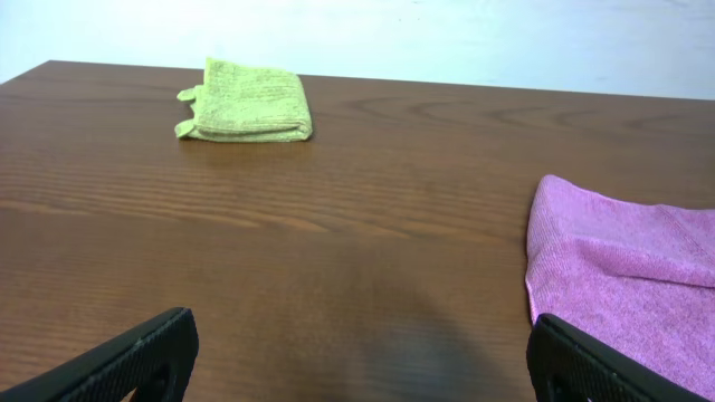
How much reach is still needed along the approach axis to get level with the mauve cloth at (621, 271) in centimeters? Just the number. 17.6
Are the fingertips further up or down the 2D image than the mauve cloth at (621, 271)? down
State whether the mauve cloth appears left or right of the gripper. right
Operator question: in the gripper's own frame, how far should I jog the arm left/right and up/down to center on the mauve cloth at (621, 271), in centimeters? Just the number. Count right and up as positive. (22.1, -11.4)
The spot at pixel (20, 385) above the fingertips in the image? no
